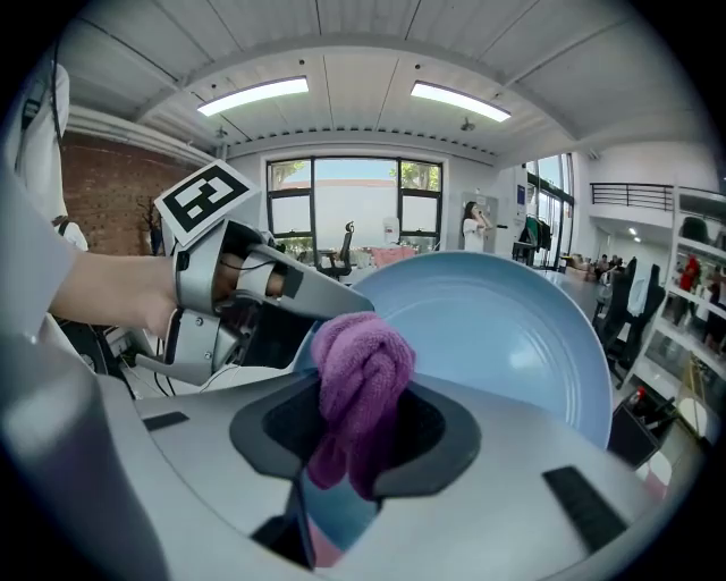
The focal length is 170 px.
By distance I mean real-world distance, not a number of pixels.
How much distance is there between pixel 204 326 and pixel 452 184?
3794 mm

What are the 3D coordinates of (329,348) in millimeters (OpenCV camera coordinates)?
(-17, 36, 94)

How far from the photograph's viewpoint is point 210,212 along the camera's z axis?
0.271 ft

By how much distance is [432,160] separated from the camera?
2837mm

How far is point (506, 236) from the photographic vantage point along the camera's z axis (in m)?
2.679

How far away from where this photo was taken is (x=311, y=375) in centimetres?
8.7

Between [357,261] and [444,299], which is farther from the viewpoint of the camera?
[357,261]

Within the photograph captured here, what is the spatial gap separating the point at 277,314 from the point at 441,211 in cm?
376.4

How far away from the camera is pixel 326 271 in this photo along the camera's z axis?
8.965 ft

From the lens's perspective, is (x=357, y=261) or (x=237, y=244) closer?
(x=237, y=244)

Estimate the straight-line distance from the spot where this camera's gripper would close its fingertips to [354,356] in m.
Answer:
0.039

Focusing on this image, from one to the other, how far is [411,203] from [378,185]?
73.7cm

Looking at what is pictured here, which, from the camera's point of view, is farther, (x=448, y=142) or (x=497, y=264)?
(x=448, y=142)

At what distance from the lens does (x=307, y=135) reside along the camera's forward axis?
2.421 m

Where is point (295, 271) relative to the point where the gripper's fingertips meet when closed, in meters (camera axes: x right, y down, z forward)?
(-0.035, -0.062, 0.002)

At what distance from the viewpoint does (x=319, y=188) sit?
3.028 meters

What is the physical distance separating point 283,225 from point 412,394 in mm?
3712

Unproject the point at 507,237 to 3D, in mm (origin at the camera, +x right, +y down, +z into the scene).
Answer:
(2892, -945, 2683)

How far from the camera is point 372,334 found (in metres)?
0.080

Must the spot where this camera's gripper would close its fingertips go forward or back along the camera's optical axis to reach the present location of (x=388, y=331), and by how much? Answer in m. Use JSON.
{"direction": "back", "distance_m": 0.024}

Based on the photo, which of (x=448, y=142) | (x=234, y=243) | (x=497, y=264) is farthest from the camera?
(x=448, y=142)

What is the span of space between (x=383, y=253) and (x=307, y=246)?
1.731 metres

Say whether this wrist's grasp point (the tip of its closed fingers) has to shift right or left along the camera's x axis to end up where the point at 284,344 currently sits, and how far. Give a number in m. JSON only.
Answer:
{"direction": "left", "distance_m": 0.057}

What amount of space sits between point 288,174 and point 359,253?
2.144m

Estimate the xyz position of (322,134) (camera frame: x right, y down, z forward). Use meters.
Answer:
(-0.654, -2.694, 2.433)

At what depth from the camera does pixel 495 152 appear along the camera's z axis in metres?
2.436

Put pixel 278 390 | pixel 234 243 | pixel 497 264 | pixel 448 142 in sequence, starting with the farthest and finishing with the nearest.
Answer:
pixel 448 142 > pixel 497 264 > pixel 234 243 > pixel 278 390
